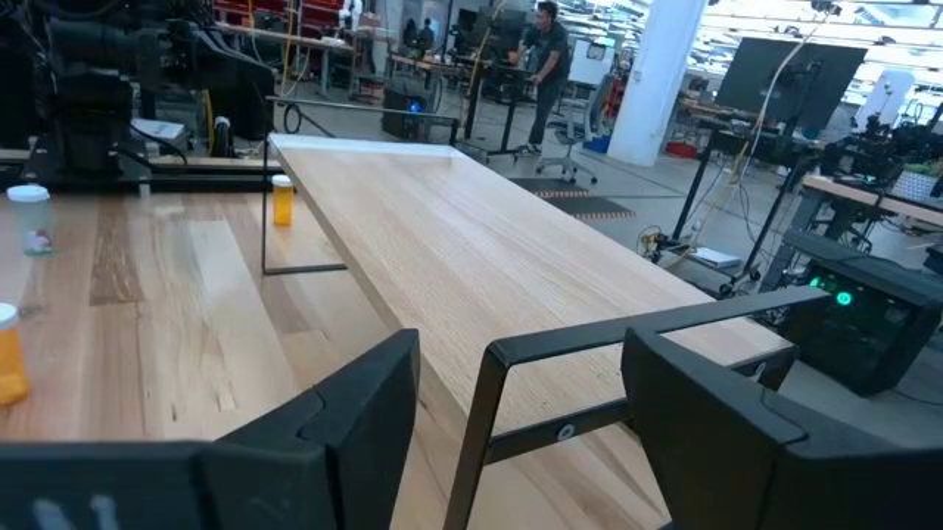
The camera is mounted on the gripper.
Please say whether the small orange bottle seen at (15, 383) lies to the right of the robot's hand. Yes or no?
no

The small orange bottle seen at (15, 383) — how far ahead of the fingertips along the approach axis, in cm?
roughly 15.7 cm

